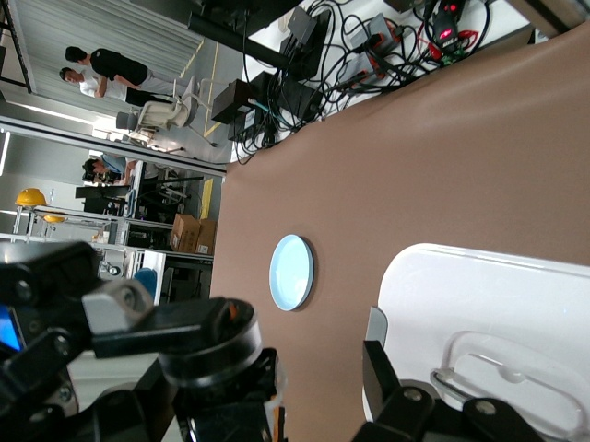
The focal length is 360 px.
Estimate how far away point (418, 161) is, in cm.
60.5
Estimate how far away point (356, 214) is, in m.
0.72
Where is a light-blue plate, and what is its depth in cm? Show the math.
Pixel: (291, 262)
Opposite edges: (291, 235), (291, 309)
Span in pixels = 309 - 235 = 74 px
Physical span ≈ 18.1 cm
Depth = focal length × physical span / span in pixels = 360 × 18.1 / 74 = 88.1 cm
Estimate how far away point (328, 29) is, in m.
0.92
